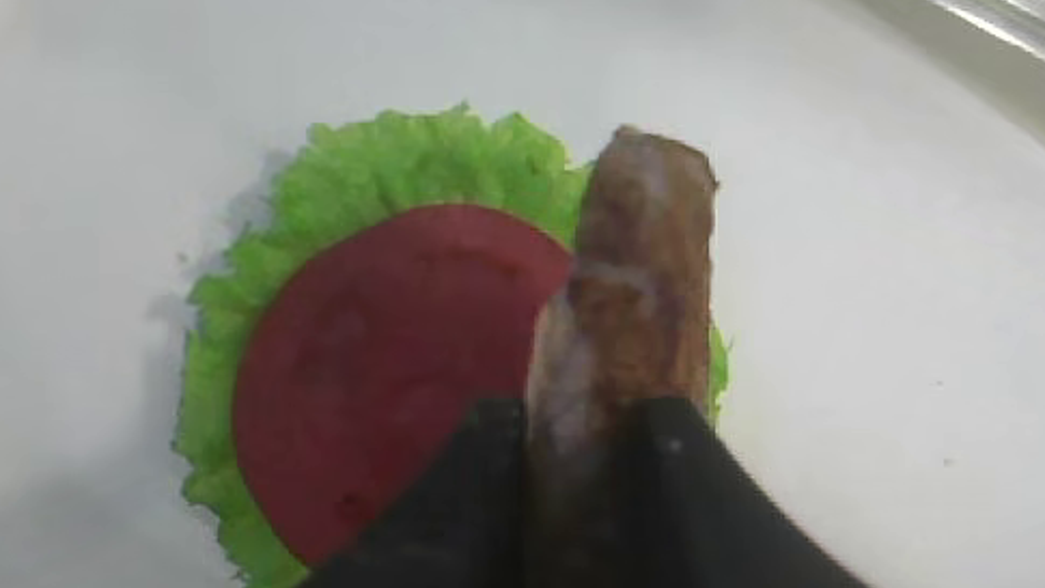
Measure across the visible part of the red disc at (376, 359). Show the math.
True size ≈ 7.8 cm
Opposite edges: (242, 473), (534, 227)
Apparent size = √((534 - 242)² + (473 - 227)²) = 382 px
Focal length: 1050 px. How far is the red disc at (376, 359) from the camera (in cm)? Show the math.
Distance from the camera = focal length · true size / apparent size = 1050 · 7.8 / 382 = 21.4 cm
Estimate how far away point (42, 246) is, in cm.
23.2
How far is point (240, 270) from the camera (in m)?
0.220
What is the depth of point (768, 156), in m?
0.264
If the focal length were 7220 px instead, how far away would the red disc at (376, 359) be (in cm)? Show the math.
Distance from the camera = focal length · true size / apparent size = 7220 · 7.8 / 382 = 147.4 cm
